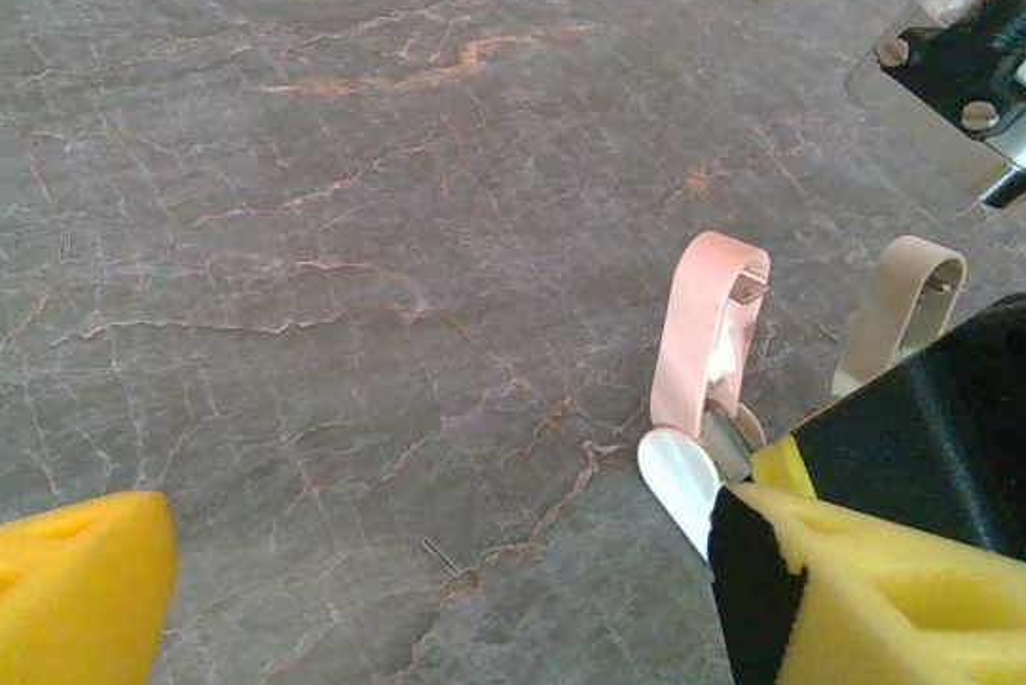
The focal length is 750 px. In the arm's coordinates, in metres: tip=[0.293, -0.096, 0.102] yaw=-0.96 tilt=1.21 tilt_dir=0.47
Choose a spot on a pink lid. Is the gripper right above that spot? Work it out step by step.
Pink lid: pixel (708, 334)
Spot straight below the gripper: (293, 682)
Error right in the image: about 0.087 m
Error up in the image: about 0.076 m
Image right, in the arm's axes = (cos(yaw), sin(yaw)) = (cos(-0.96), sin(-0.96)) = (0.574, -0.819)
Image up, in the arm's axes = (-sin(yaw), cos(yaw)) = (0.819, 0.574)
Move = error right * image right + error up * image up = 0.087 * (0.574, -0.819) + 0.076 * (0.819, 0.574) = (0.112, -0.028) m
Goal = tip + move = (0.293, -0.096) + (0.112, -0.028) = (0.405, -0.124) m
Length of the move = sqrt(0.112^2 + (-0.028)^2) = 0.115 m
Lined up (within 0.02 m)? 0.115 >= 0.02, so no
